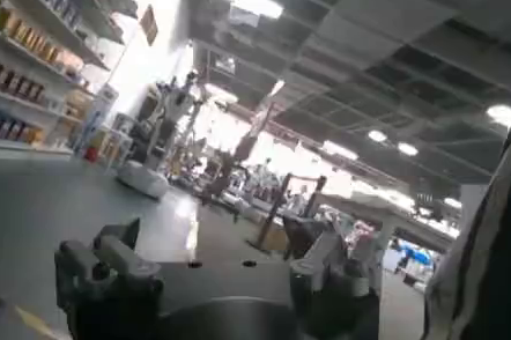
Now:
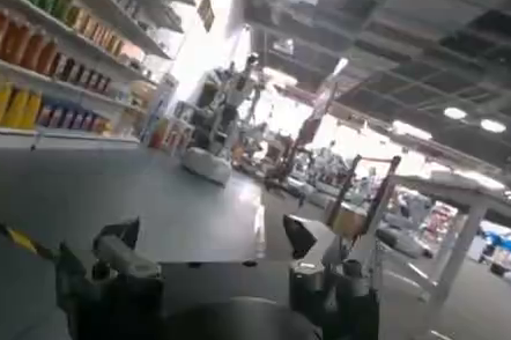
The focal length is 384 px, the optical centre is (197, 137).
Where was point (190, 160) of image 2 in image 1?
[126, 174]
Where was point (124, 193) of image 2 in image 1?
[49, 208]
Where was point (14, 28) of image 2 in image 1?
out of view
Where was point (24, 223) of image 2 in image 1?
out of view
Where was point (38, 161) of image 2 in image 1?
out of view
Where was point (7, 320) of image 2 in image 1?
out of view
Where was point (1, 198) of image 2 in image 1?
out of view
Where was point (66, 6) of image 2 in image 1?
out of view
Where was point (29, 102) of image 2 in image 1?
out of view
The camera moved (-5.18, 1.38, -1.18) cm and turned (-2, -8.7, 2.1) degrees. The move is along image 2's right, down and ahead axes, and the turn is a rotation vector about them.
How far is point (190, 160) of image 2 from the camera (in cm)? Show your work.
In image 1: (126, 174)
Lens distortion: small
With the camera's turn undone = (126, 174) rotated by (2, 8.7, -2.1) degrees = (186, 161)
Parallax in x = 186 - 190 = -4 px, too small to triangulate
Estimated depth: about 508.6 cm
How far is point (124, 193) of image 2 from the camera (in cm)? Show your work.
In image 1: (49, 208)
Lens distortion: small
With the camera's turn undone = (49, 208) rotated by (2, 8.7, -2.1) degrees = (116, 195)
Parallax in x = 116 - 124 = -8 px, too small to triangulate
Estimated depth: about 230.0 cm
